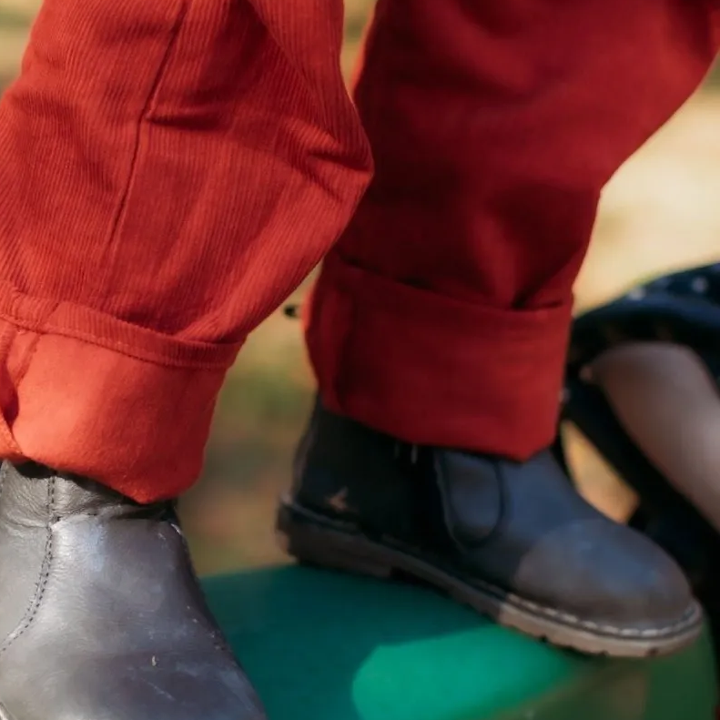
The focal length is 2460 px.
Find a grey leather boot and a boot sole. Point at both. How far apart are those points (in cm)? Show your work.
Grey leather boot: at (485, 539), depth: about 89.2 cm
Boot sole: at (476, 594), depth: about 90.3 cm
Gap in the image plane: about 2.1 cm
Depth gap = 90.3 - 89.2 = 1.1 cm
Total distance = sqrt(gap in the image plane^2 + depth gap^2) = sqrt(2.1^2 + 1.1^2) = 2.4 cm
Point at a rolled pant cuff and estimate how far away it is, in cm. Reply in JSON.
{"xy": [81, 389], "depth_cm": 74.5}
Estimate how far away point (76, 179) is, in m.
0.75
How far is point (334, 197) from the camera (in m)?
0.75
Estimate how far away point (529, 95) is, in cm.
84.0
